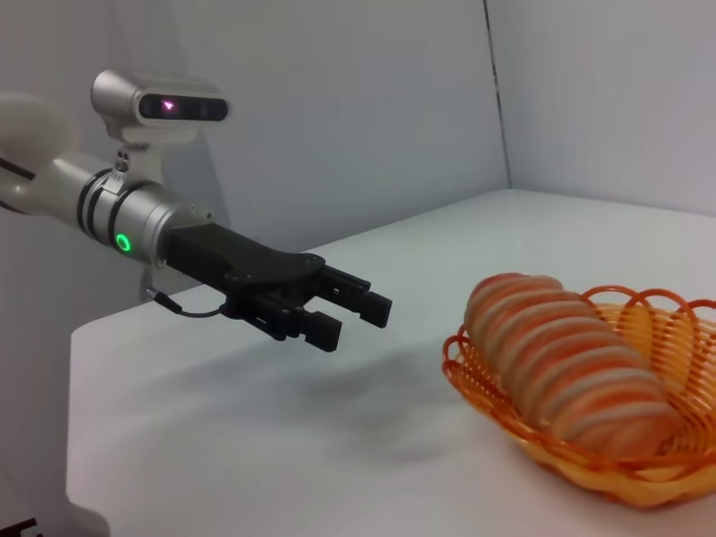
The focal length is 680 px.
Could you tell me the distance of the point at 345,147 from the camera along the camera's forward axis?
2.998 ft

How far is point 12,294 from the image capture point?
3.944ft

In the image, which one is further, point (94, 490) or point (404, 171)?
point (404, 171)

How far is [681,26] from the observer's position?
64.7 cm

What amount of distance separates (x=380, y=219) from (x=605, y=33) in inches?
14.64

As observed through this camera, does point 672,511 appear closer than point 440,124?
Yes

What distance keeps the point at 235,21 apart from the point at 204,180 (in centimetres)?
20.6

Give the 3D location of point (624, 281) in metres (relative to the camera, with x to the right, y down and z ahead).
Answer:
(0.215, 0.009, 0.566)

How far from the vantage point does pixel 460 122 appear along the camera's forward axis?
0.958 meters

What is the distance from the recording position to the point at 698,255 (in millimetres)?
585

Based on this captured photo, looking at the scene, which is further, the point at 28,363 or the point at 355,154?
the point at 28,363

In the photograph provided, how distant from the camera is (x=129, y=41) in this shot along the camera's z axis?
3.229ft

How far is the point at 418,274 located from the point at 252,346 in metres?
0.192

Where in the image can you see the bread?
[571,364]

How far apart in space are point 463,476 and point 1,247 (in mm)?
1061

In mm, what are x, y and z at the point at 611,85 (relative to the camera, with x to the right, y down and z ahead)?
(272, -204, 755)

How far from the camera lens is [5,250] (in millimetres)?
1173

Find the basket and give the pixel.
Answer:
(660, 318)

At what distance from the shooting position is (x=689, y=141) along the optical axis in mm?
677
